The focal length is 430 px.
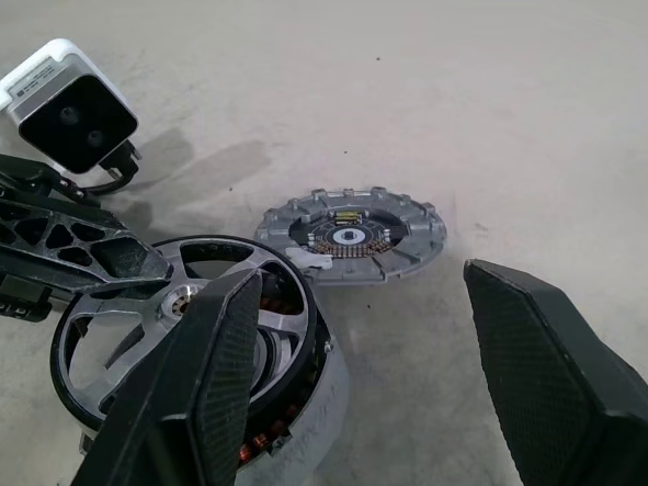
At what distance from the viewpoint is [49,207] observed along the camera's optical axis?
0.477 ft

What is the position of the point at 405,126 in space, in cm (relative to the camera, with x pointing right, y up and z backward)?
(5.3, 7.5, -28.0)

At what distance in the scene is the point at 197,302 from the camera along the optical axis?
80mm

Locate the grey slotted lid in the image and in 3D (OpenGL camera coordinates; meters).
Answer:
(352, 235), at (0.014, 0.004, -0.204)

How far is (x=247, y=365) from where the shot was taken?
0.088m

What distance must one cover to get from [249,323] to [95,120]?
171 mm

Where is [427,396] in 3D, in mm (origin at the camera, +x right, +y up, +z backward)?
(40, -60, -169)

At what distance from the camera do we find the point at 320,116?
0.295 metres

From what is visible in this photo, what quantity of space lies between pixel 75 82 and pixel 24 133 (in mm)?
30

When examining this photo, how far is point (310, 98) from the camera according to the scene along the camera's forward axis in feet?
1.016

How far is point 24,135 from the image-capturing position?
18.4cm

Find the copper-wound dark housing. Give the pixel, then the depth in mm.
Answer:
(298, 438), 140 mm

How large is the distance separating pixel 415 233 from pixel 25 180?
0.163 meters

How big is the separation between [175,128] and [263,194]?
9.7cm

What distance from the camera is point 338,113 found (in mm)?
295

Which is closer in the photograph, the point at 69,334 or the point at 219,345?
the point at 219,345

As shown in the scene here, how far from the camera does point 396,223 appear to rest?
0.691 feet

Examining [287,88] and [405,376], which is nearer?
[405,376]
